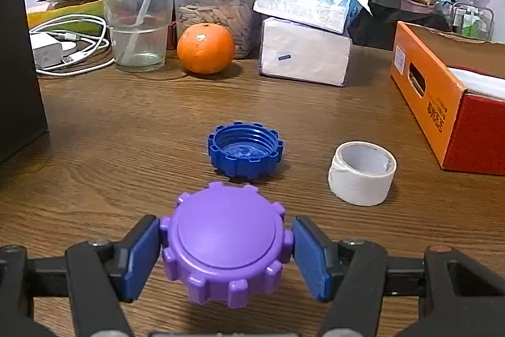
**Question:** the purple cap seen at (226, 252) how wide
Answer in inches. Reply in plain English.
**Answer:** The real width of the purple cap seen at (226, 252) is roughly 1.8 in.

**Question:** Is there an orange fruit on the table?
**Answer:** Yes, there is.

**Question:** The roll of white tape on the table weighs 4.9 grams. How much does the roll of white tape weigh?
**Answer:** 4.9 grams

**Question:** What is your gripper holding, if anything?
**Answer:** My gripper is holding a purple cap with knobs around its edge.

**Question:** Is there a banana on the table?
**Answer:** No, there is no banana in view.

